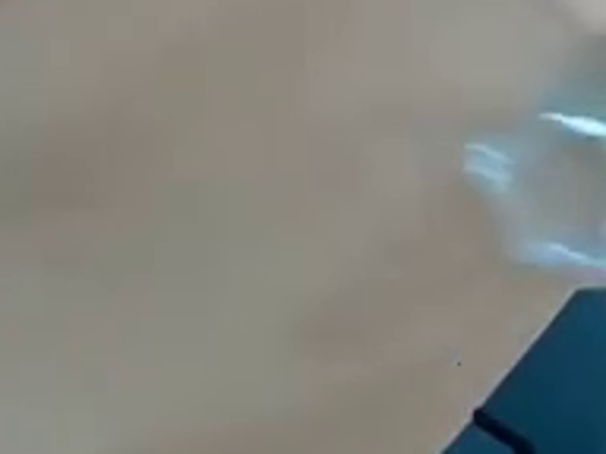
need distance the surface at (x=449, y=392) to the surface at (x=307, y=320)
Report lengths in inches. Return JSON.

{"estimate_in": 1.7}

30 inches — is the surface at (x=266, y=159) closer than that to the camera? Return JSON.

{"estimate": true}

Distance of the surface at (x=184, y=263) from the lens (inches)? Return JSON.

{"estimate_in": 11.2}

Let me know the depth of the surface at (x=449, y=392). Report lengths in inches. Return JSON.

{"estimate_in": 11.1}

5 inches: is the surface at (x=178, y=427) farther than that from the camera? Return JSON.

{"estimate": true}

Tell me how far into the scene the surface at (x=241, y=383) sits, measured from the camera. Report lengths in inches. Return JSON.

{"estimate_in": 10.8}

Checking: how far is the surface at (x=307, y=320) from my camera right now (inches)? Return JSON.

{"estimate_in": 11.2}

